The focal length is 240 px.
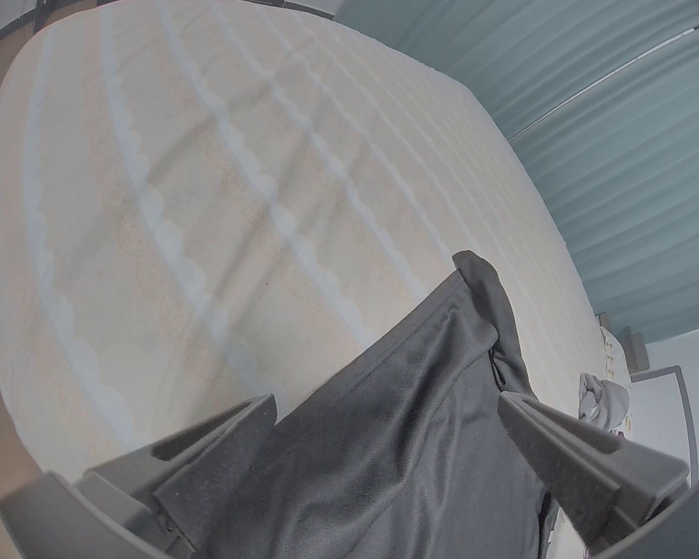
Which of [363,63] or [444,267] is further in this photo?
[363,63]

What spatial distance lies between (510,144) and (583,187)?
0.482 meters

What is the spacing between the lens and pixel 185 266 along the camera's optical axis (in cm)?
13.1

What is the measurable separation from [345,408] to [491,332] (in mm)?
180

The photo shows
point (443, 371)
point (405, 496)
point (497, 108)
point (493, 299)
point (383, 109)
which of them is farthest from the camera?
point (497, 108)

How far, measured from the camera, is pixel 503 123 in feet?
3.430

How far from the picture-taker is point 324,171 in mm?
207

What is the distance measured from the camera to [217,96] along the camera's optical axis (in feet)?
0.567

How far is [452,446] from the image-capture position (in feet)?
0.554

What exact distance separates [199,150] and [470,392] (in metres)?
0.310

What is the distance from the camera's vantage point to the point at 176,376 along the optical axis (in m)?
0.111

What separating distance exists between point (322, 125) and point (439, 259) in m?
0.190

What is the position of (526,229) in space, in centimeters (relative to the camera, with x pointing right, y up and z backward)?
(43.0, 12.7, -49.2)

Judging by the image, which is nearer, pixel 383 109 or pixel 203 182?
pixel 203 182

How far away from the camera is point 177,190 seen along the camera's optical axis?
0.456 ft

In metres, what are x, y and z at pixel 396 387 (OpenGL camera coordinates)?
(0.033, -0.081, -0.168)

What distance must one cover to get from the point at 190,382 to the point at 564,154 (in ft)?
5.319

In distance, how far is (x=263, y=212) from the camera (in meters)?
0.166

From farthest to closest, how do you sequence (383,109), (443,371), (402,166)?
1. (383,109)
2. (402,166)
3. (443,371)

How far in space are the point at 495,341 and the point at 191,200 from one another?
305mm

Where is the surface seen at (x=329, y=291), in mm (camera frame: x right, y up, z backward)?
(-15, -8, -174)

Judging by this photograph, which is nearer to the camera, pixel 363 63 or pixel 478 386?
pixel 478 386

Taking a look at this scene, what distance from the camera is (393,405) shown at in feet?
0.528
